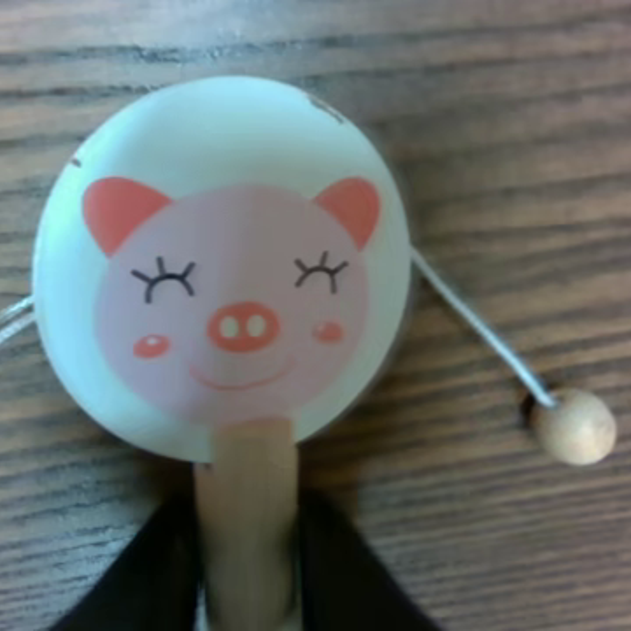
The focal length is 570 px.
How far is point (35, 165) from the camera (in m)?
0.082
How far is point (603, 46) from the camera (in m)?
0.079
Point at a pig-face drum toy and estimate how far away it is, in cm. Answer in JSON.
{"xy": [219, 274], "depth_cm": 6.9}
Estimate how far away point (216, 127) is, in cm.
6.7
